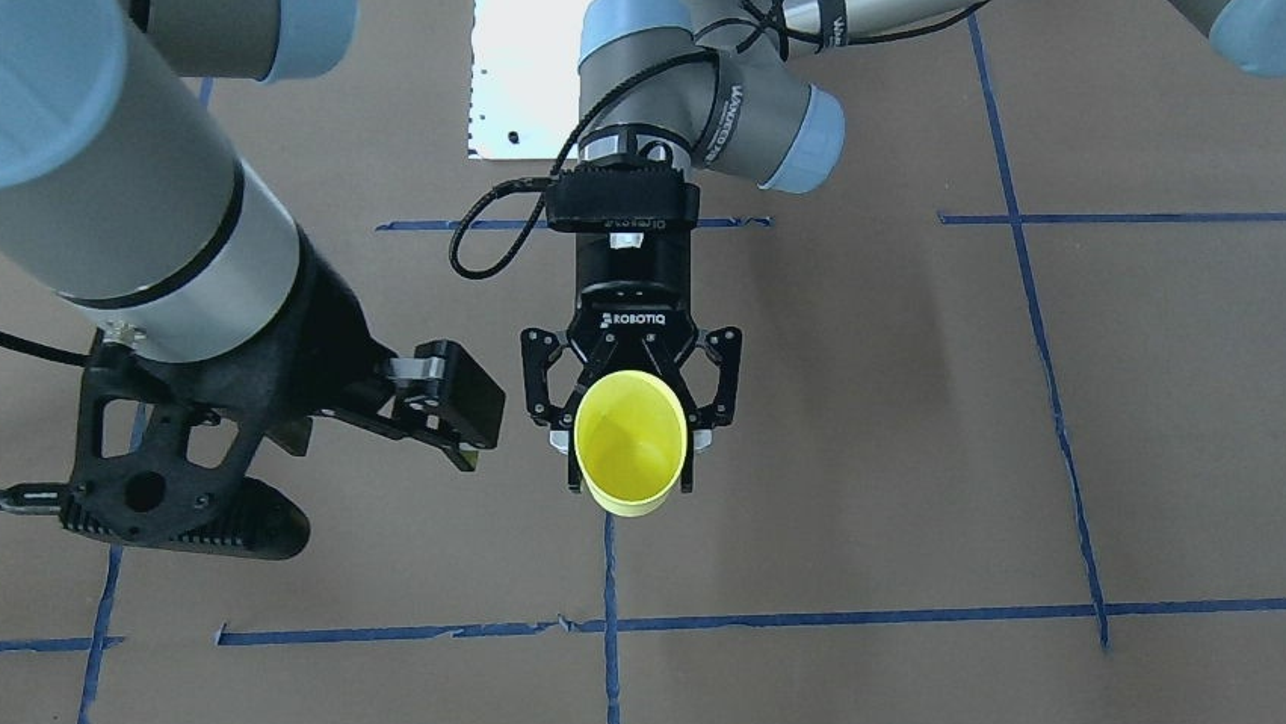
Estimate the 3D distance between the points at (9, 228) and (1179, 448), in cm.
89.2
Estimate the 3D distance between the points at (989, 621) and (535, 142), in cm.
61.7
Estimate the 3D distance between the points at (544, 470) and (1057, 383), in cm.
47.0
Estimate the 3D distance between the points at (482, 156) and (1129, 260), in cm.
63.5
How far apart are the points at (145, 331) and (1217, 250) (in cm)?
99.1
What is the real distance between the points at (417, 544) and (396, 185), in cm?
37.7
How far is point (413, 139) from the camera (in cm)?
102.4
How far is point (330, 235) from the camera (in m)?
0.98
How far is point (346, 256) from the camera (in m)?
0.97
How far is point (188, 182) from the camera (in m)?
0.30
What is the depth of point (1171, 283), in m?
1.00
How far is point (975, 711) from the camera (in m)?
0.82
